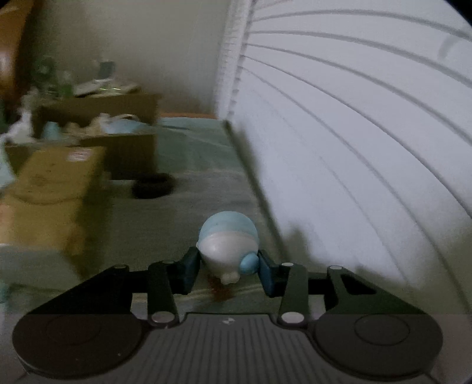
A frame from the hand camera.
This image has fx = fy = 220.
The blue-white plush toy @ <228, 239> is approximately 3.9 centimetres in width.
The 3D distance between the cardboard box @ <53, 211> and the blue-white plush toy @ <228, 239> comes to 12.6 centimetres.
